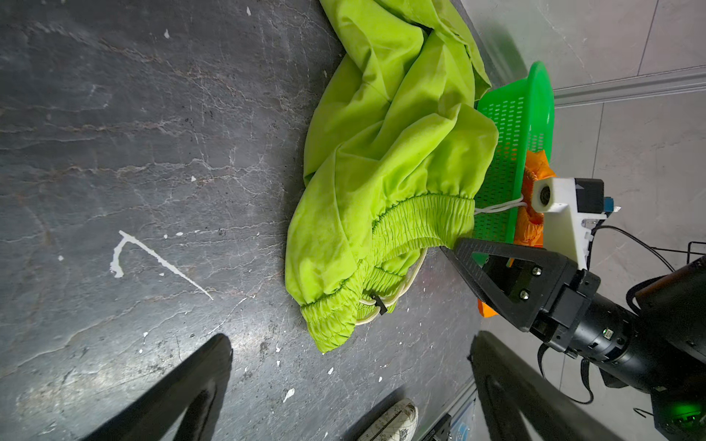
Query: camera to the point at x=201, y=298 distance pls
Result: 17.3 cm
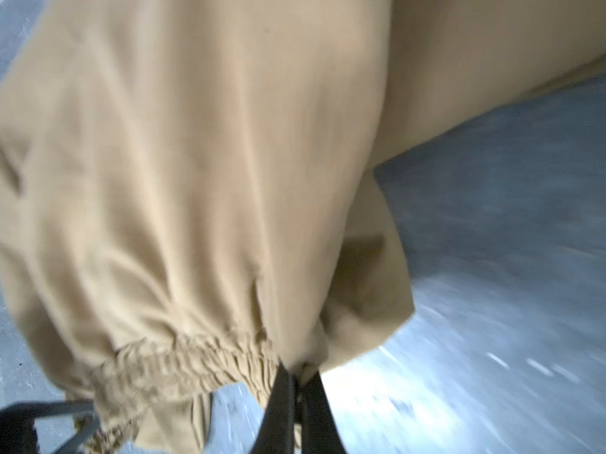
Query: camera to the point at x=464, y=342 distance pls
Result: 11.5 cm
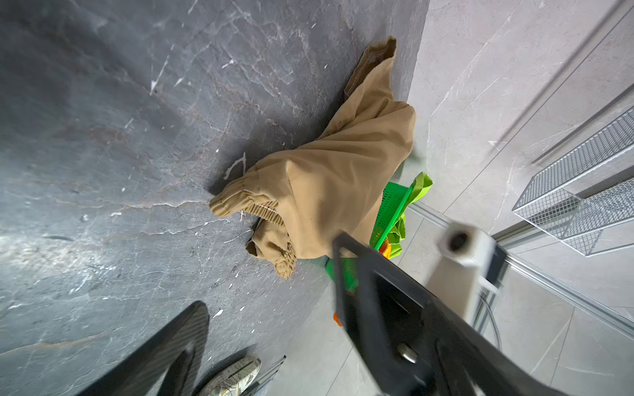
Query: camera to the point at x=459, y=340 distance pls
Result: 7.2 cm
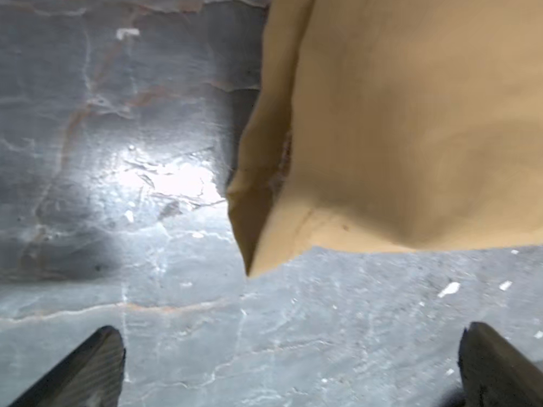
Query: camera to the point at x=402, y=254 distance pls
Result: 16.3 cm
